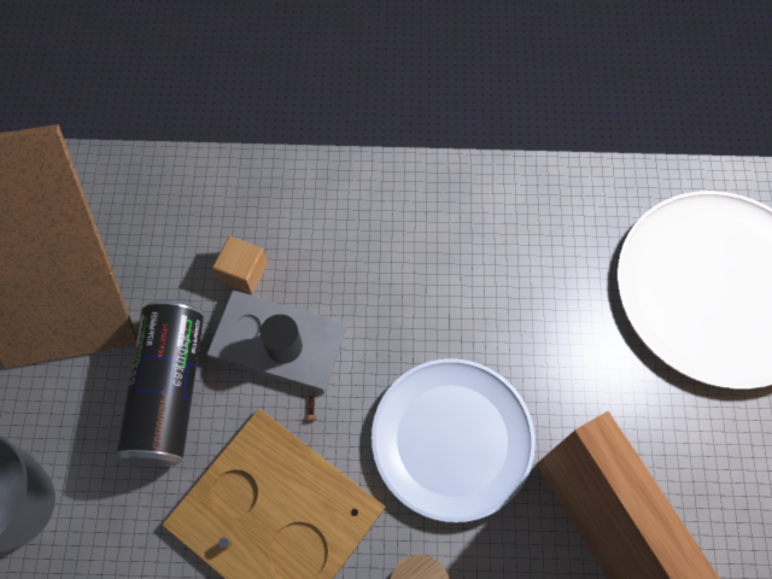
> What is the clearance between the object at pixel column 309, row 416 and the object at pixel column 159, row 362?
Approximately 9.9 centimeters
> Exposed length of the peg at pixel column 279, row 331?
Approximately 4.0 centimeters
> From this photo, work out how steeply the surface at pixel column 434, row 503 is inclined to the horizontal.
Approximately 26°
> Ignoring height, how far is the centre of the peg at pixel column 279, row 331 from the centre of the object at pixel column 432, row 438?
Approximately 16.7 centimeters
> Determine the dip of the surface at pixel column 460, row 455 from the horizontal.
Approximately 0°
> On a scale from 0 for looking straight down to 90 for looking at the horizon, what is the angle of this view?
Approximately 22°
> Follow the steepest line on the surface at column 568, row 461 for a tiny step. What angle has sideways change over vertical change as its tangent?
Approximately 0°
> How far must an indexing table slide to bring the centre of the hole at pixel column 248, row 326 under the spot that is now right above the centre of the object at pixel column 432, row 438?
Approximately 20.5 centimeters
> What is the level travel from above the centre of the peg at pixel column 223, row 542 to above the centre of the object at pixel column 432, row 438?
Approximately 20.6 centimeters
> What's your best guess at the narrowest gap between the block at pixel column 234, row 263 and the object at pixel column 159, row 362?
Approximately 3.9 centimeters
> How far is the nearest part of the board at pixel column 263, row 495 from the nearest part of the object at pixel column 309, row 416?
Approximately 1.7 centimeters
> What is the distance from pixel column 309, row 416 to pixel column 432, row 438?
Approximately 10.8 centimeters
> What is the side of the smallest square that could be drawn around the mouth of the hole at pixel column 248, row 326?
Approximately 2.3 centimeters
